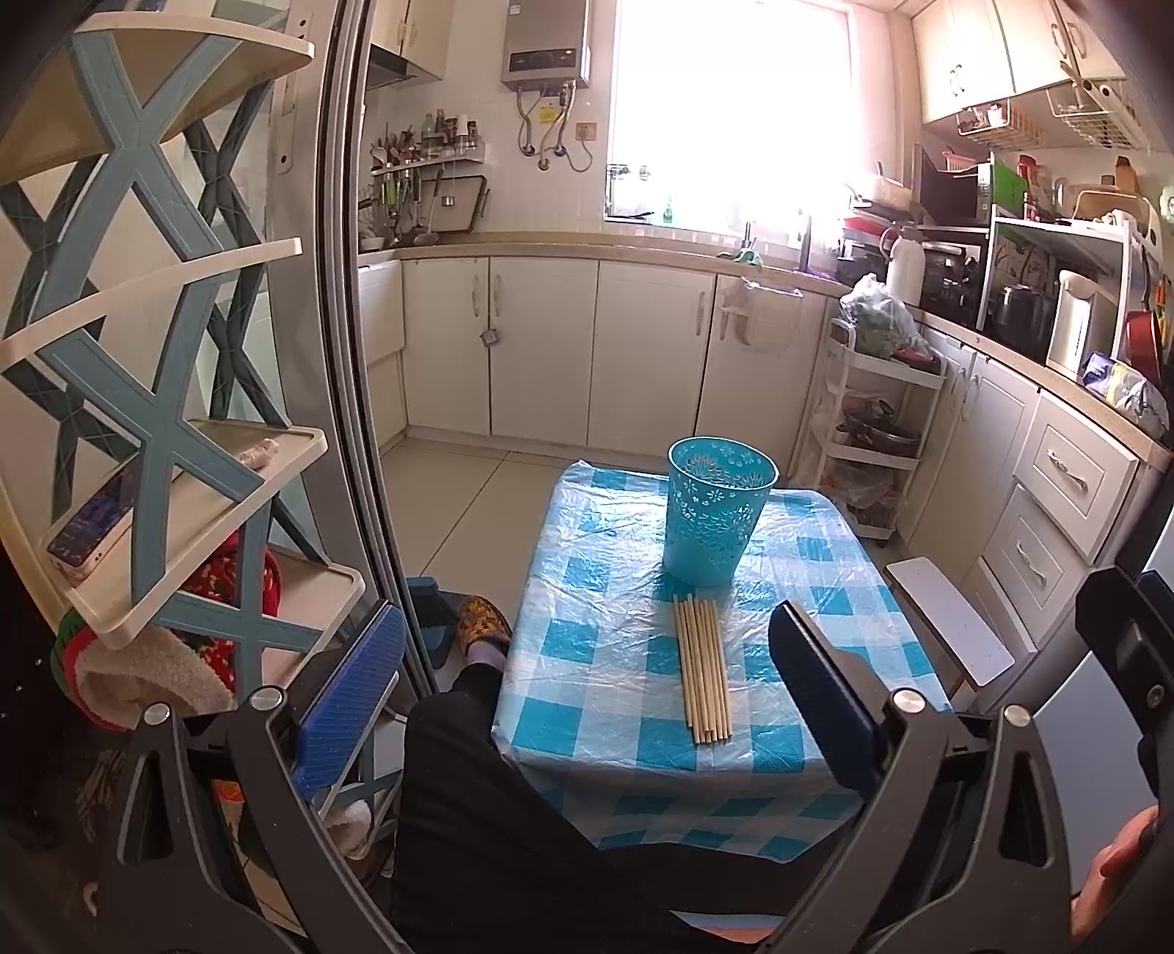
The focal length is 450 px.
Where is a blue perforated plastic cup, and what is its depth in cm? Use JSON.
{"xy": [719, 534], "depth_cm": 53.7}
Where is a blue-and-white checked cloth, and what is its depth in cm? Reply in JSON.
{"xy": [588, 720], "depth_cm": 39.8}
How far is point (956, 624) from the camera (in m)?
0.68
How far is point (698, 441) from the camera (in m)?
0.60
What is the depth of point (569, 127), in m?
1.56
